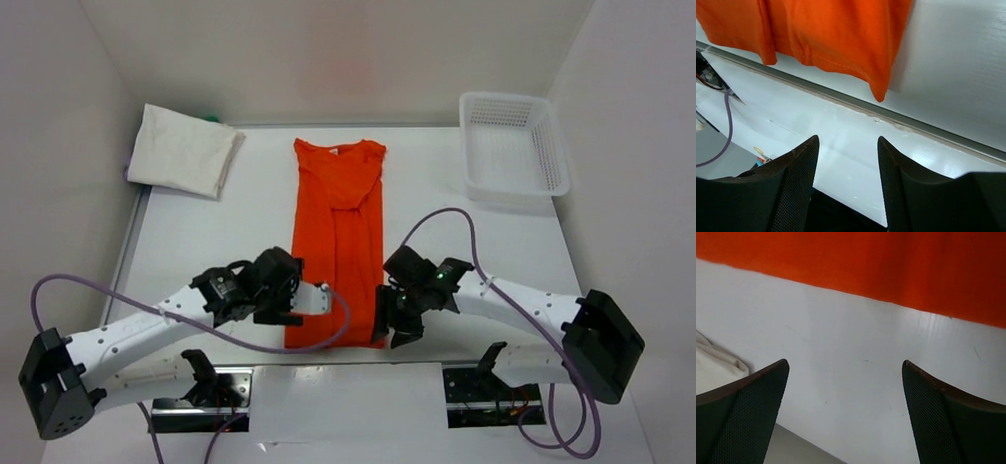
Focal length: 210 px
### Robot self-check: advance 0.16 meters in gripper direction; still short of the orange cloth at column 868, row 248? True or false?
false

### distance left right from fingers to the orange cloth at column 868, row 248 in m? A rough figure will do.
right: 0.02 meters

